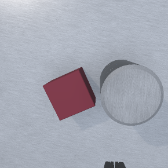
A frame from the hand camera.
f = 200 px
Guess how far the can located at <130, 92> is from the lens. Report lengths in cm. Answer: Around 20.7 cm.
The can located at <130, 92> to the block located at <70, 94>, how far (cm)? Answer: Around 9.9 cm.
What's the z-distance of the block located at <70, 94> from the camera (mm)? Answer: Around 281 mm.
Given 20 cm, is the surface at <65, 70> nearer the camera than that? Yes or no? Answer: No.
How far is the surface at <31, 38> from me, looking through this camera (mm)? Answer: Around 327 mm.
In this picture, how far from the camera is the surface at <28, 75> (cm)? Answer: Around 33.7 cm.
